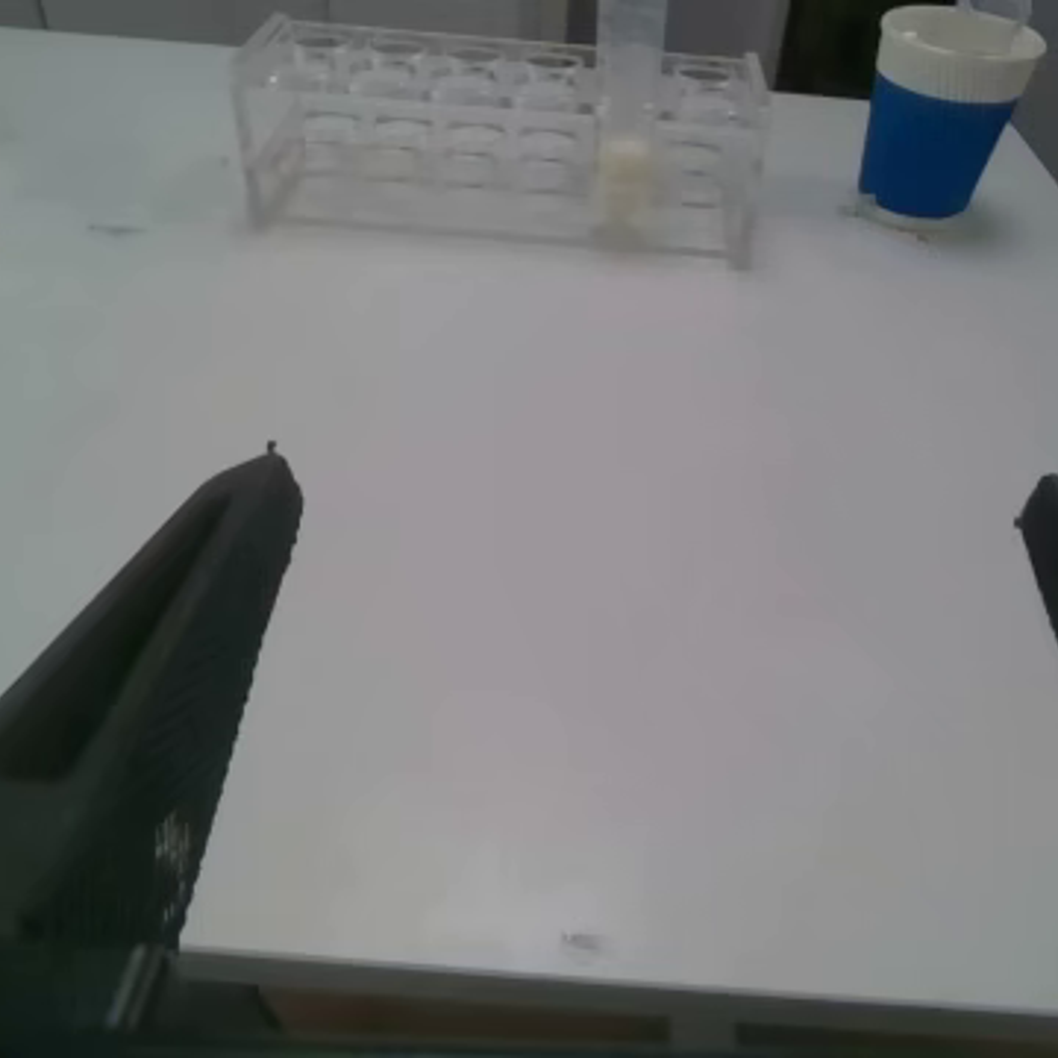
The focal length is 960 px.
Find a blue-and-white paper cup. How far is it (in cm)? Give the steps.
Pixel: (956, 60)
Edge pixels: (872, 109), (1003, 128)
Apparent size = √((1003 - 872)² + (128 - 109)²) = 132 px
Real size ≈ 6.3 cm
Distance = focal length · real size / apparent size = 960 · 6.3 / 132 = 45.8 cm
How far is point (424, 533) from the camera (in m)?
0.313
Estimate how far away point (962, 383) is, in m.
0.396
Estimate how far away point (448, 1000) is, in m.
0.220
